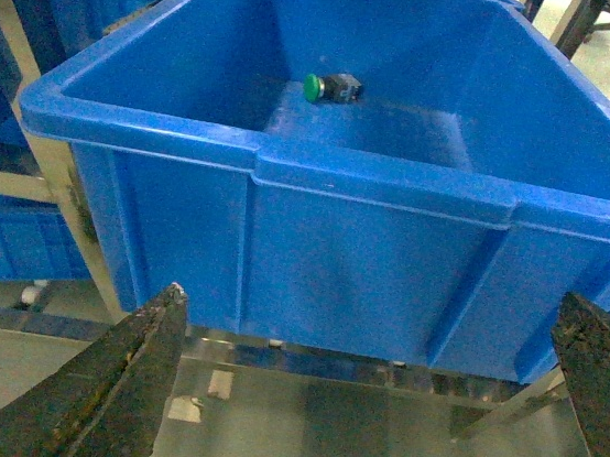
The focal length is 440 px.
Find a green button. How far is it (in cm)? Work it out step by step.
Pixel: (330, 88)
Edges: (303, 88), (361, 88)
Apparent size = 361 - 303 = 58 px
Real size: about 8.3 cm
Depth = focal length * real size / apparent size = 440 * 8.3 / 58 = 63.0 cm
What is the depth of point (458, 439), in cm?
91.0
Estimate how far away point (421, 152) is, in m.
0.546
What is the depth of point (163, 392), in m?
0.088
